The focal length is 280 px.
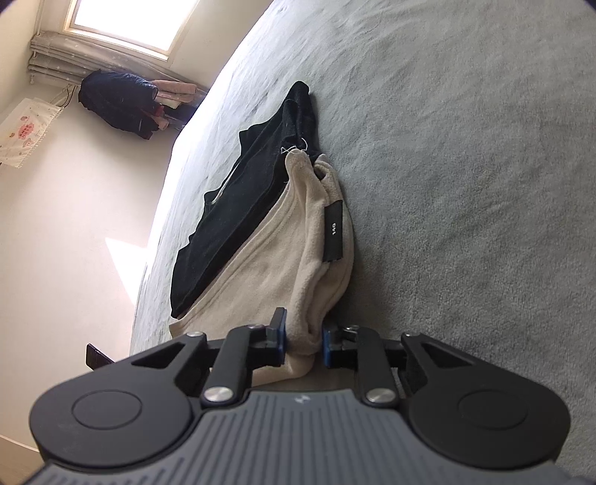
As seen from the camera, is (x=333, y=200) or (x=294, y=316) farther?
(x=333, y=200)

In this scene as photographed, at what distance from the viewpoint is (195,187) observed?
26.20 inches

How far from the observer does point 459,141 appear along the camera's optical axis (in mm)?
117

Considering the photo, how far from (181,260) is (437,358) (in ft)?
1.55

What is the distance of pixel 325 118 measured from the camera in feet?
0.77

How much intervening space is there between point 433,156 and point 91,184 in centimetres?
246.6

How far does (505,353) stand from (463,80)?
0.14 meters

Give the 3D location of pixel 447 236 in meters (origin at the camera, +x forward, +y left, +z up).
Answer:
(0.114, -0.067, 0.005)

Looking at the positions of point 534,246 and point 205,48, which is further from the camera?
point 205,48

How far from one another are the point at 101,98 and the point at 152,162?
33.85 inches

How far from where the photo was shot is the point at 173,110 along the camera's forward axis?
7.323 ft

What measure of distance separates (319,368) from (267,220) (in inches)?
5.68

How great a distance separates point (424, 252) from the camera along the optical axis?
4.78 inches

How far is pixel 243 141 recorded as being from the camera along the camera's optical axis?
0.35 m

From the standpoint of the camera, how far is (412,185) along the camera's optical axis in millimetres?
136

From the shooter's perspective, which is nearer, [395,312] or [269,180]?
[395,312]

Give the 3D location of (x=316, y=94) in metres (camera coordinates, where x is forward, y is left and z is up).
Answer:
(0.263, -0.018, 0.163)

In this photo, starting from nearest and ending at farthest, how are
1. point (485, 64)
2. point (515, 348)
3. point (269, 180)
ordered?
point (515, 348), point (485, 64), point (269, 180)

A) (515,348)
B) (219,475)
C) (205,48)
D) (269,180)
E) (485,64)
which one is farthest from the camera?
(205,48)

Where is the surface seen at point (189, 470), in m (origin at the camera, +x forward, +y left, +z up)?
(0.033, 0.019, -0.038)

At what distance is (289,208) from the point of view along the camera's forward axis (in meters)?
0.21

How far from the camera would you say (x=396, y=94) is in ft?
0.54

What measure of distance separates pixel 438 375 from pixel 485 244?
67 mm
